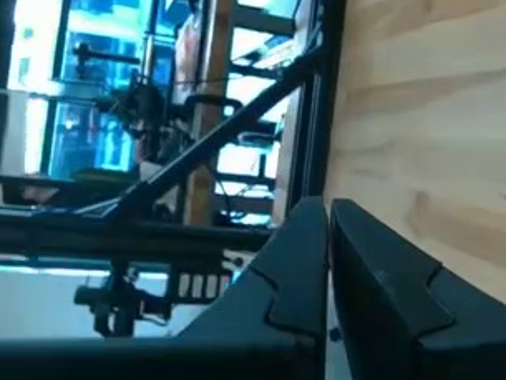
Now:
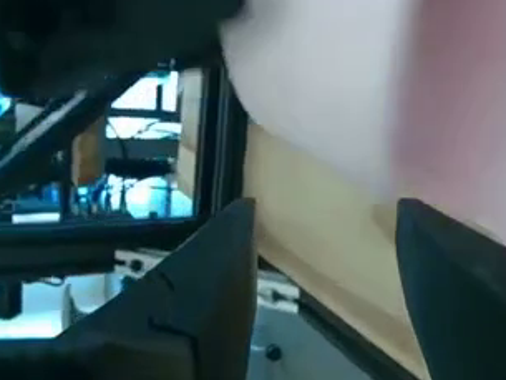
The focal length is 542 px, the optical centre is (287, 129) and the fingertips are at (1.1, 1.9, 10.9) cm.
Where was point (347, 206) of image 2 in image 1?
[392, 212]
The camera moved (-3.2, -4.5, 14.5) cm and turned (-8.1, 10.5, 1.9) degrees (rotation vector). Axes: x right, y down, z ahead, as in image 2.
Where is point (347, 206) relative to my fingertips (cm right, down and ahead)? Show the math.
Match in image 1: (392, 212)
Lens distortion: small
With the camera's turn undone = (392, 212) rotated by (8.1, -10.5, -1.9) degrees = (292, 132)
Parallax in y = 132 - 206 = -74 px
Pixels from centre = 132 - 129 = 3 px
Depth = (focal length * move down - pixels from centre * move ahead) / parallax = (542 * (-4.5) - 3 * 14.5) / (-74) = (-2439 - 43.5) / (-74) = -2482.5 / (-74) = 33.5 cm
Right of the camera = (x - centre x) * depth / focal length = (347 - 287) * 33.5 / 542 = 3.7 cm
Down from the camera = (y - centre y) * depth / focal length = (206 - 129) * 33.5 / 542 = 4.8 cm
From the fingertips = (right, down, depth) - fingertips = (3.7, 4.8, 33.5) - (1.1, 1.9, 10.9) = (2.6, 2.9, 22.6) cm
Would the fingertips close on that exact spot? no
